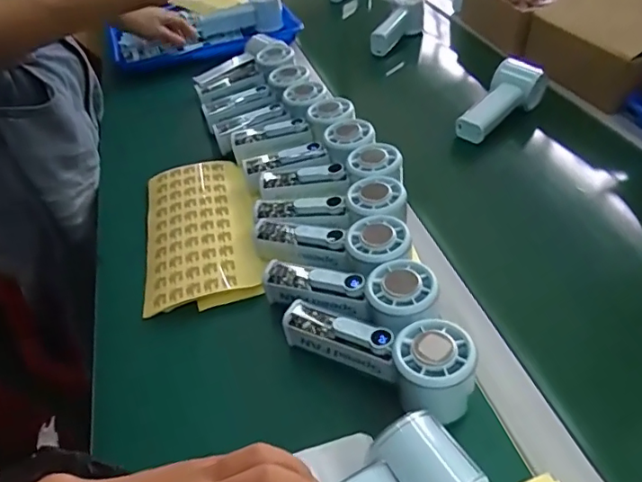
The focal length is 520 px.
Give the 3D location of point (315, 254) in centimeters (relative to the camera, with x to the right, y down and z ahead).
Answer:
(-0.6, 1.3, 49.2)

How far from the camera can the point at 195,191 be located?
592mm

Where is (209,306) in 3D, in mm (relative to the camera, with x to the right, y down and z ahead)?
(-105, 62, 491)

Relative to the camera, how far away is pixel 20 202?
591 mm

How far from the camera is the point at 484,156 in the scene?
2.538ft

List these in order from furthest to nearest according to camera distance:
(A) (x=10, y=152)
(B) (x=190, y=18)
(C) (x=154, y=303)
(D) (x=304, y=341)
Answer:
(B) (x=190, y=18)
(A) (x=10, y=152)
(C) (x=154, y=303)
(D) (x=304, y=341)

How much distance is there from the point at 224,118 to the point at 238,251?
24.5cm

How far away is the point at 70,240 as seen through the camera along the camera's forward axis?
62.1 centimetres

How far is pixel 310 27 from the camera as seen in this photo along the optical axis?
1.379 meters

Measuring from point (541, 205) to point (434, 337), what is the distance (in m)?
0.547

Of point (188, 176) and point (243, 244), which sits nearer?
point (243, 244)

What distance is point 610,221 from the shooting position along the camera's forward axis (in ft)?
2.706

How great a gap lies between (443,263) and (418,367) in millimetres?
328

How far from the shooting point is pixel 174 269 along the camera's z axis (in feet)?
1.682

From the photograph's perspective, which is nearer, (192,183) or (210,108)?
(192,183)

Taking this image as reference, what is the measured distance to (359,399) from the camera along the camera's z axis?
0.517m

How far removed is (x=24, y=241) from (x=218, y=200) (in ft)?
0.821

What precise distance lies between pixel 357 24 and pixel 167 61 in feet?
1.848

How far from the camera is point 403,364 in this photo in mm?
368

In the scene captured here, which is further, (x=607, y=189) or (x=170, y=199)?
(x=607, y=189)

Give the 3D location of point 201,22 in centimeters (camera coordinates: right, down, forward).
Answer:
(-20.9, -38.2, 91.2)

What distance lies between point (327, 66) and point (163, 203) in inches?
39.54

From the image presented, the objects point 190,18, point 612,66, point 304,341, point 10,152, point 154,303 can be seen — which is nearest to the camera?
point 304,341
